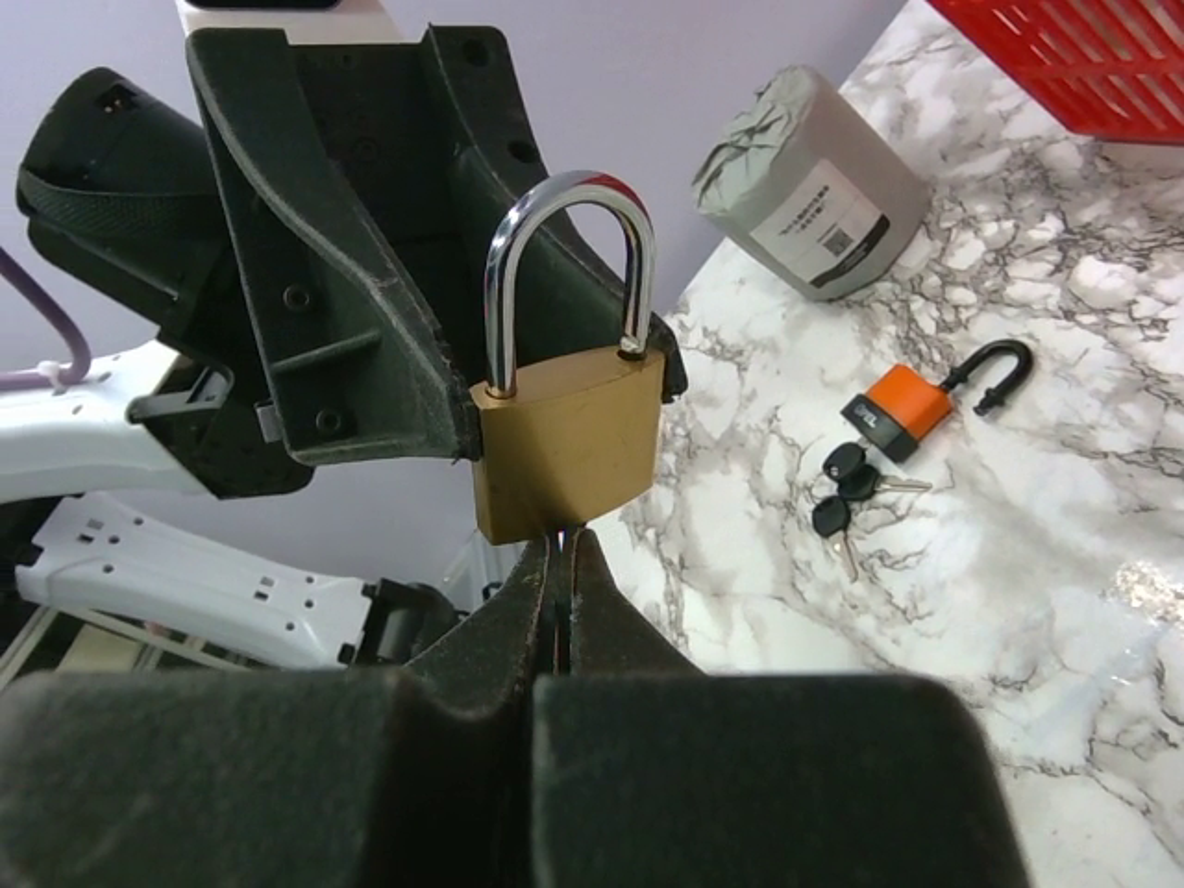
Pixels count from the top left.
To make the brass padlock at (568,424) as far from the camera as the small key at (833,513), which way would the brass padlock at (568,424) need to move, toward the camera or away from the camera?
away from the camera

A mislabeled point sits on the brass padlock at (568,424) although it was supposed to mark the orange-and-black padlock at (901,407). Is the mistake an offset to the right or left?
left

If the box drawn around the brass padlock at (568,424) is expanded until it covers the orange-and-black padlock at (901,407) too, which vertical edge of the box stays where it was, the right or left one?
left

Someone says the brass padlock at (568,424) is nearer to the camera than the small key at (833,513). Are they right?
yes

